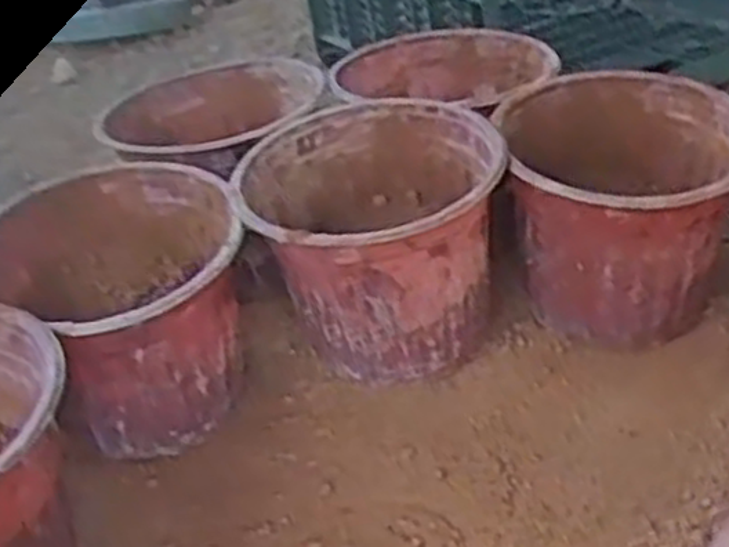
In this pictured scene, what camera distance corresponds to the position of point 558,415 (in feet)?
2.189

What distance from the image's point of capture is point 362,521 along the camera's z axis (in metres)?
0.620

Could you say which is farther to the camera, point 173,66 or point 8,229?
point 173,66

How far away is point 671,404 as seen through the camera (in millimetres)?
662

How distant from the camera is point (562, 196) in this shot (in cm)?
62.1

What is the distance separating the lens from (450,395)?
0.692 meters

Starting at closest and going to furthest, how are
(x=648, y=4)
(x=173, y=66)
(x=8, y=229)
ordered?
(x=8, y=229), (x=648, y=4), (x=173, y=66)

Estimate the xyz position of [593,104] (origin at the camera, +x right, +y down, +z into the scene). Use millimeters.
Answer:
(162, -120, 729)

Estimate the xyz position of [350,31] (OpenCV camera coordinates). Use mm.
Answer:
(-16, -275, 1174)

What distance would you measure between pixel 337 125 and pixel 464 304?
16.4cm

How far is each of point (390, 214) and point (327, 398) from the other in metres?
0.144

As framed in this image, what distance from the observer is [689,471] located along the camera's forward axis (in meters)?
0.606

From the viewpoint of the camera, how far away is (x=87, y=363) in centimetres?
61.0

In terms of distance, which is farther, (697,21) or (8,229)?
(697,21)

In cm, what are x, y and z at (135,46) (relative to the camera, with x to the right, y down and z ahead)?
(-33.7, -33.6, 154.4)

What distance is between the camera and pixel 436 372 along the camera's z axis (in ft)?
2.280

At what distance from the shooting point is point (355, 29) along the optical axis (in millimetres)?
1157

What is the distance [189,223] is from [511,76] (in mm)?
299

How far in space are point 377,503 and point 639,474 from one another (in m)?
0.159

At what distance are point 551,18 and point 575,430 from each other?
2.536 feet

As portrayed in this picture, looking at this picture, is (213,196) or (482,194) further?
(213,196)

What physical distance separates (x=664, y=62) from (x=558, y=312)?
0.482m

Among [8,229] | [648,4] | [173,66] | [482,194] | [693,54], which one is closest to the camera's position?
[482,194]
